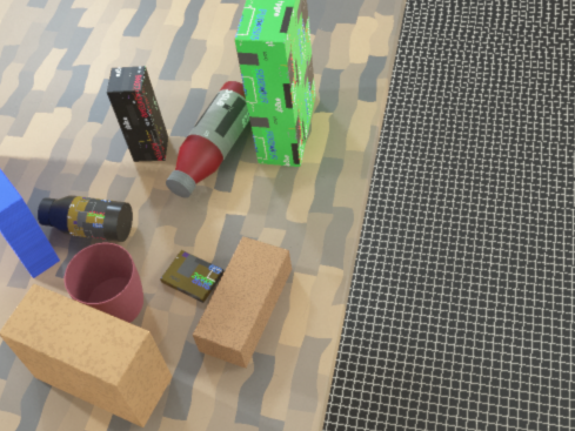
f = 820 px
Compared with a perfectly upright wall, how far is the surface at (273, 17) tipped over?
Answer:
About 90°.
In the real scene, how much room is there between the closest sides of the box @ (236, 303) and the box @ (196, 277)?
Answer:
About 1.4 cm.
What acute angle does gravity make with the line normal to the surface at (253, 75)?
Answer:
About 90°.
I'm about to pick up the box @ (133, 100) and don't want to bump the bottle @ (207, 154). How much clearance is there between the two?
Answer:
About 2.3 cm.
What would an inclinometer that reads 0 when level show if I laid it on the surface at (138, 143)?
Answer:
About 90°.
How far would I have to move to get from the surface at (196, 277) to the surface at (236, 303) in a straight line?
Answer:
About 7.2 cm.
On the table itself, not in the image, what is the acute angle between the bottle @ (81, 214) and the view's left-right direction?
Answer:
About 12°.
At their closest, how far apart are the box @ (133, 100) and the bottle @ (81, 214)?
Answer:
About 7.2 cm.
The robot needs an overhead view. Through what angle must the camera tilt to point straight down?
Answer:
About 35°.
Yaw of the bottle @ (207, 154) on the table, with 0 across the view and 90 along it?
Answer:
About 64°.
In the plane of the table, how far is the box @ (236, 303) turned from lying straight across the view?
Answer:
About 68°.
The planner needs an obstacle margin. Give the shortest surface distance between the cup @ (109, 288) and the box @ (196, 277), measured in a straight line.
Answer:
About 1.9 cm.
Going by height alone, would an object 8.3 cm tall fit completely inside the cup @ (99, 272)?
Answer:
No.
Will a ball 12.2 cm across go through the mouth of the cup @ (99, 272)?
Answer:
No.
